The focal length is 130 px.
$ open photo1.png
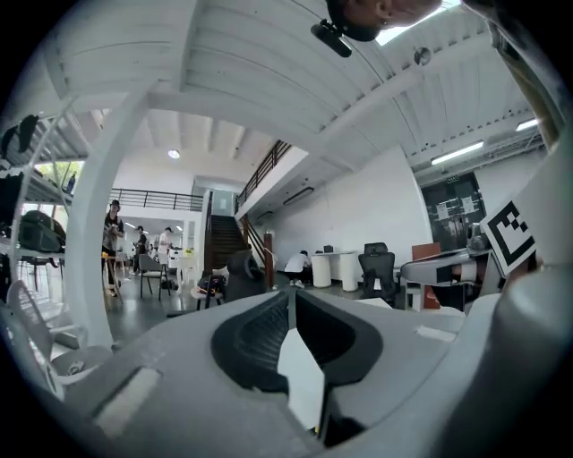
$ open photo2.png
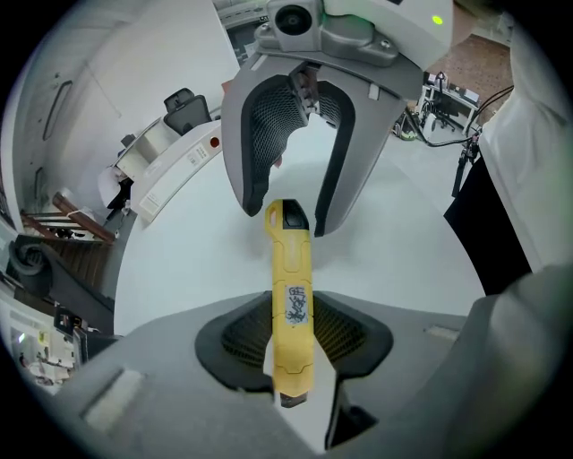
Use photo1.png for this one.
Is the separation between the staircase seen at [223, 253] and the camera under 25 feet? Yes.
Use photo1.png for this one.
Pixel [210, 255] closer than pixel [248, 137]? Yes.
